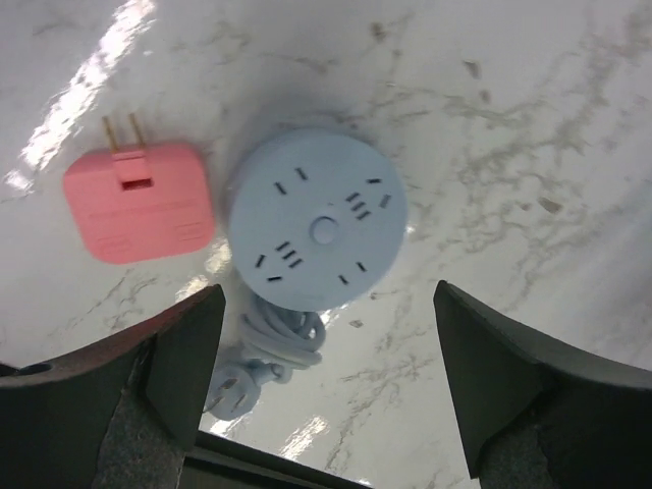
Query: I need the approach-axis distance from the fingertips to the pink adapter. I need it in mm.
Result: 62 mm
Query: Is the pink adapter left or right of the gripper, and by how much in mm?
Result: left: 93 mm
